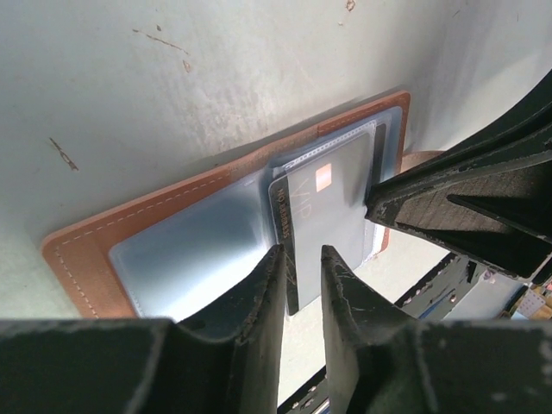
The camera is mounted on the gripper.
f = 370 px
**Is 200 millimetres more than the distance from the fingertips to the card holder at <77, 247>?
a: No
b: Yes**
b: Yes

